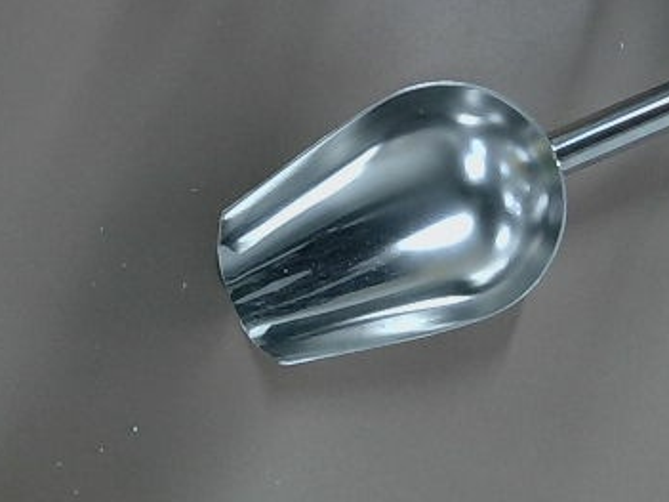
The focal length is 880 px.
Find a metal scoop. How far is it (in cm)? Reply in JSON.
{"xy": [416, 222], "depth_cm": 36.4}
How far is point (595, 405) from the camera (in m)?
0.380
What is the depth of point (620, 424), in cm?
37.9
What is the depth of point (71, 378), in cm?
37.7
